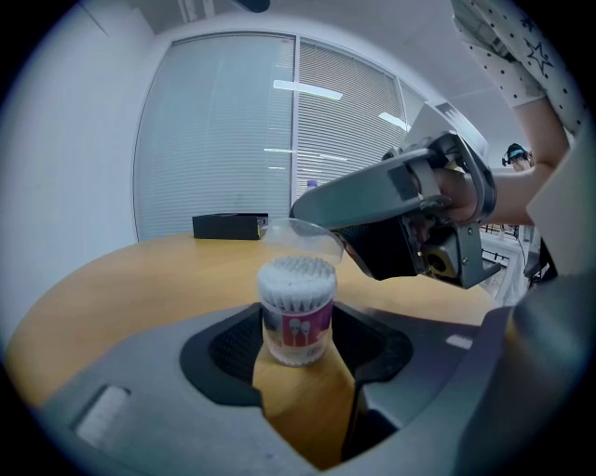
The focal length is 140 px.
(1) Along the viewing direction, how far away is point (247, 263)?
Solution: 28.0 centimeters
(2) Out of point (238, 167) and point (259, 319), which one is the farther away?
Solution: Point (238, 167)
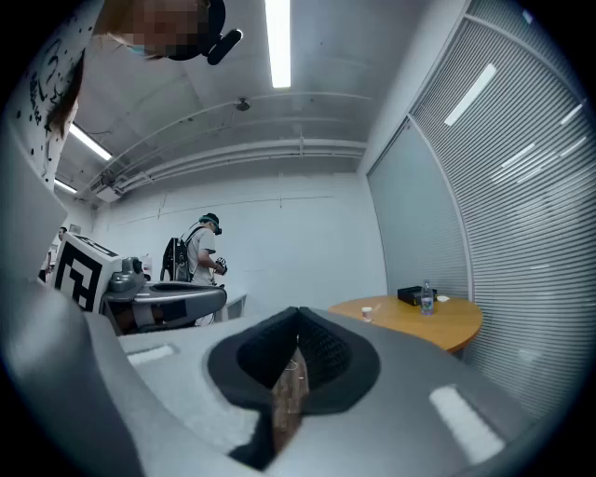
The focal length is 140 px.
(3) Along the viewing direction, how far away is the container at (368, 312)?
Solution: 67.4 centimeters
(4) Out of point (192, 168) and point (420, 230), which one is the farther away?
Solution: Point (192, 168)
